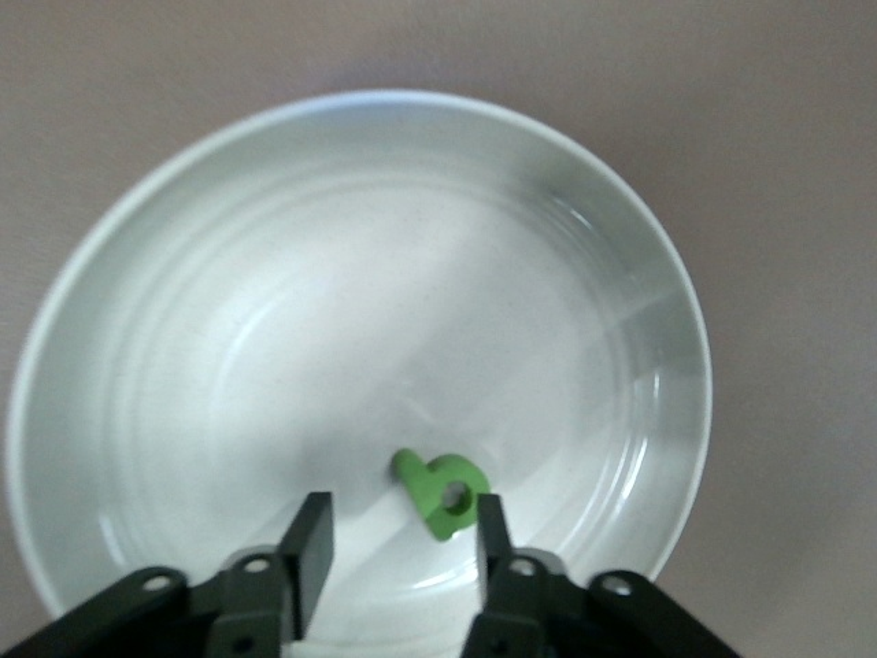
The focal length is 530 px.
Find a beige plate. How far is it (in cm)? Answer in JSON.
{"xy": [273, 273], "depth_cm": 14.7}
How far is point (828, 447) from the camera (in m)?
0.223
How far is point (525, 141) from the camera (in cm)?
14.2
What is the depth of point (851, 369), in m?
0.217
